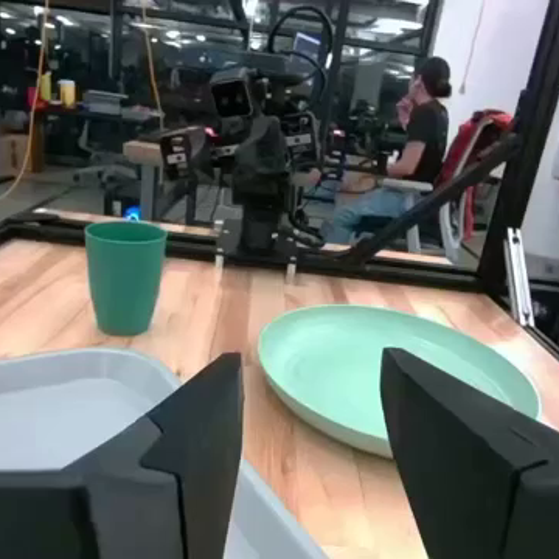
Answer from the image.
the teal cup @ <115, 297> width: 6.7 centimeters
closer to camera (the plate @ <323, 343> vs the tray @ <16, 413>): The tray
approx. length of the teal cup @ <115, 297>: 11.6 centimeters
